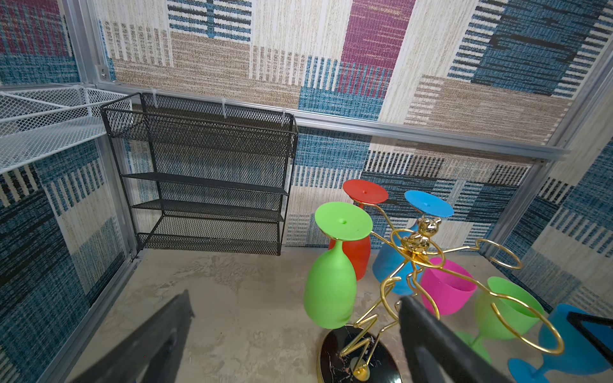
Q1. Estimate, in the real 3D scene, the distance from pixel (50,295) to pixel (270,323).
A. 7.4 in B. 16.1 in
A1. B

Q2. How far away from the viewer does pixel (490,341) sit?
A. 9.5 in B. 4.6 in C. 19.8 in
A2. C

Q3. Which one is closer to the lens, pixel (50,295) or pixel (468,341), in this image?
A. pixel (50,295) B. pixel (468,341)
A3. A

